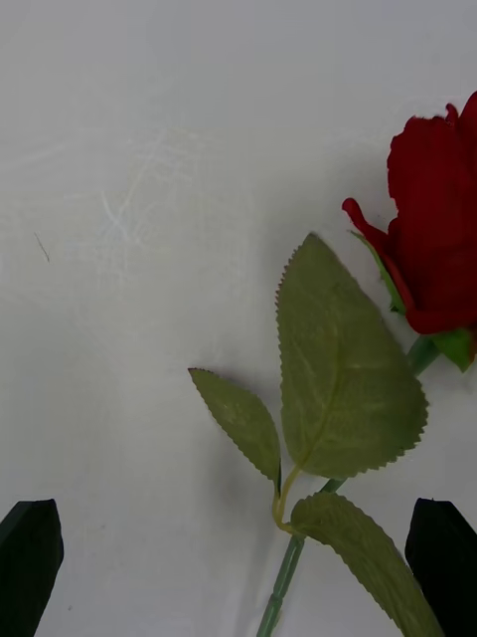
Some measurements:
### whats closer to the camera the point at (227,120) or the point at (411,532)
The point at (411,532).

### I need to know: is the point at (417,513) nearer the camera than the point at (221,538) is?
Yes.

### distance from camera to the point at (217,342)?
Roughly 159 millimetres.

